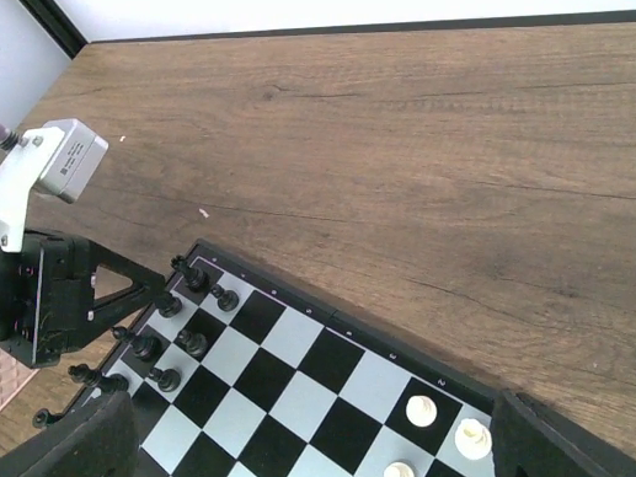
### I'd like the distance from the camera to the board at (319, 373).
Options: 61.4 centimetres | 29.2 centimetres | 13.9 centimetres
29.2 centimetres

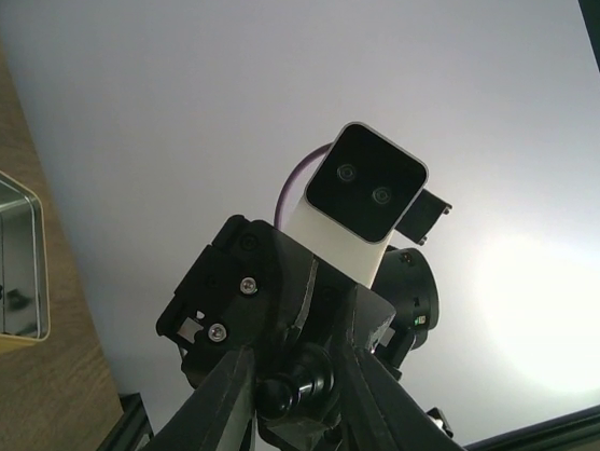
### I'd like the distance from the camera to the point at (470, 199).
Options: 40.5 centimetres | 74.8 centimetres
74.8 centimetres

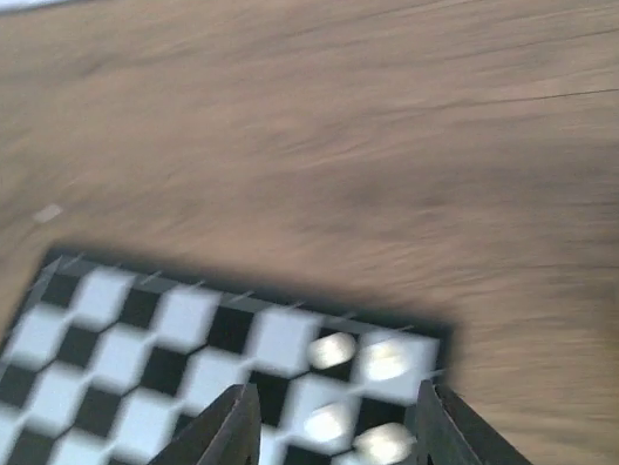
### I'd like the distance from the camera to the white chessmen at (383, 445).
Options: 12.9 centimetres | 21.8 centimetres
21.8 centimetres

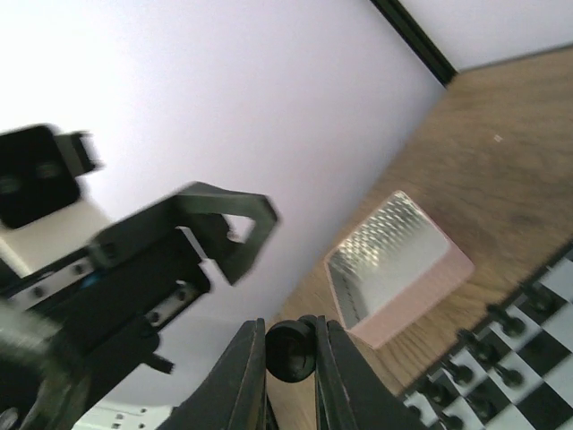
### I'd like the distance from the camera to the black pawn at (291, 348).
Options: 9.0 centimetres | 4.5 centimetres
9.0 centimetres

